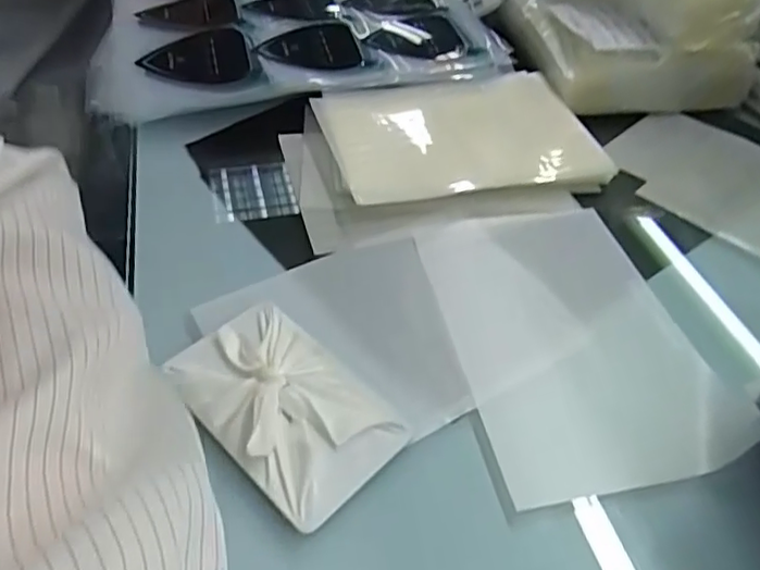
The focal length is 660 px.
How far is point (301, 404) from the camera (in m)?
0.31
